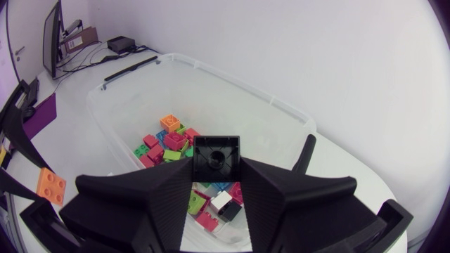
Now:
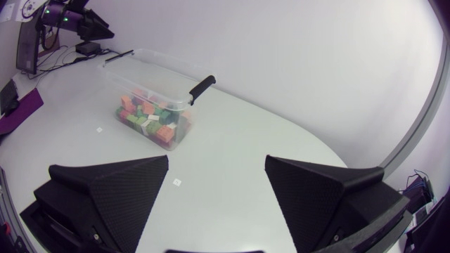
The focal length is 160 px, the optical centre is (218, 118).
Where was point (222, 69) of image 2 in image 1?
[297, 86]
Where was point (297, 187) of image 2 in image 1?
on the gripper
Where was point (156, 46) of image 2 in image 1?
[202, 44]
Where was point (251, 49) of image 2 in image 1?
[342, 63]
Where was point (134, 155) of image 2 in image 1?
hidden
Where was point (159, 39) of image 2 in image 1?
[206, 35]
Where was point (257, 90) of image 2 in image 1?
[341, 122]
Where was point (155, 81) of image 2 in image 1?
[196, 109]
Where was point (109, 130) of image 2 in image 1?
hidden
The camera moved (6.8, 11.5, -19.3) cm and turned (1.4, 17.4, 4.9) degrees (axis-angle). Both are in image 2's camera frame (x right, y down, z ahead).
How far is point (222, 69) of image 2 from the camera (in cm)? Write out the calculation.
Same point in image 1: (297, 86)
Lens distortion: too large to triangulate
Estimated depth ≈ 66.0 cm
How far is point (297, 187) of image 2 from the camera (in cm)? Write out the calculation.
Same point in image 1: it moves with the camera, so can't triangulate
Estimated depth ≈ 6.2 cm
